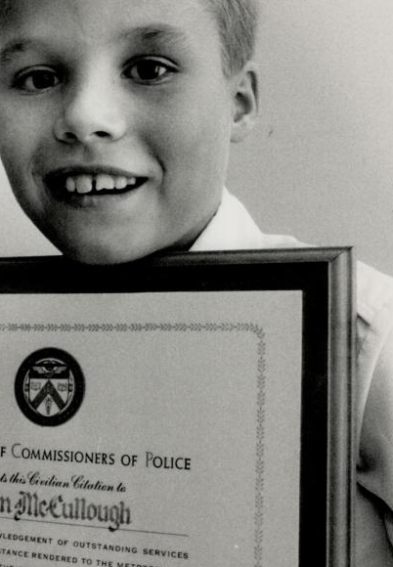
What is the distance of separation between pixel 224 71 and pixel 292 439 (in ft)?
0.77

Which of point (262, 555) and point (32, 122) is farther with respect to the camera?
point (32, 122)

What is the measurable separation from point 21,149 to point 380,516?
0.32 m

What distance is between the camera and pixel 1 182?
64cm

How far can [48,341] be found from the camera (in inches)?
20.7

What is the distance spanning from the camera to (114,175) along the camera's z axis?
533mm

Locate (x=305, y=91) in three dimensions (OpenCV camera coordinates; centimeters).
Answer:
(7, -12, 56)

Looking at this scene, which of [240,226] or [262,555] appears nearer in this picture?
[262,555]

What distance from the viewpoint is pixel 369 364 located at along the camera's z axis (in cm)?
51

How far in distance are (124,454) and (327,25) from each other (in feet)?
0.95

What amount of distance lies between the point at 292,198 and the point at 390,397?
0.14 metres

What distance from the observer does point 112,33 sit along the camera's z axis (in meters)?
0.52

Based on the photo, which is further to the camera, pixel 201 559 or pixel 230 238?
pixel 230 238

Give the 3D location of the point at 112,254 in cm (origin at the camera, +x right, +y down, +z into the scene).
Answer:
(-5, -2, 52)

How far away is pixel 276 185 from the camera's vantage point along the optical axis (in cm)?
58

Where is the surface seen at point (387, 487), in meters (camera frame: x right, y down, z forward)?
(0.11, 0.12, 0.52)

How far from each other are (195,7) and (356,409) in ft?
0.85

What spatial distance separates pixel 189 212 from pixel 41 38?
0.46 ft

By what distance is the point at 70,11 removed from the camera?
20.6 inches

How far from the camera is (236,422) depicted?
48 centimetres

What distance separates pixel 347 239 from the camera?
552mm
